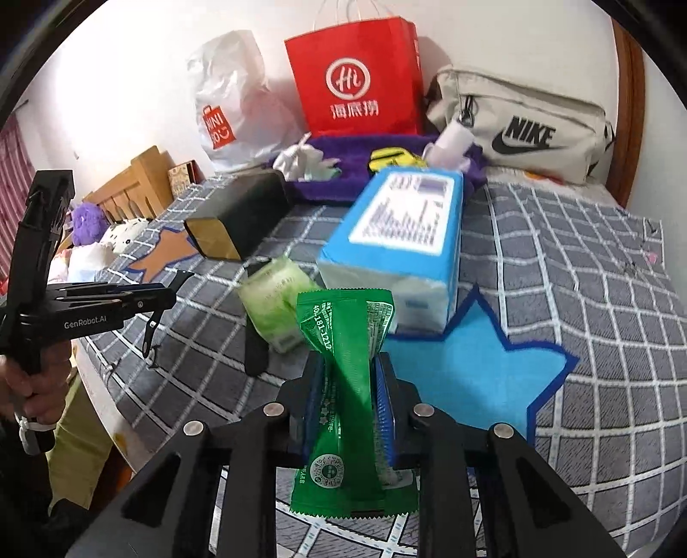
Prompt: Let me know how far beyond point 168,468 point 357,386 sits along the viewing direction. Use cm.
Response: My estimate is 6.1 centimetres.

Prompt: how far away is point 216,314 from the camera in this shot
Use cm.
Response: The camera is 23.3 centimetres from point 216,314.

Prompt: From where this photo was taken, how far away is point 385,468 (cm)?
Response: 8.6 centimetres or so.

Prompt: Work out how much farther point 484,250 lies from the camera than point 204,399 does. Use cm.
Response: The gap is 5.8 centimetres.

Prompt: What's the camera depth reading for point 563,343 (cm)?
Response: Approximately 14.0 centimetres.

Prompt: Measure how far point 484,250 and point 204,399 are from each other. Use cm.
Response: ~28.0 centimetres

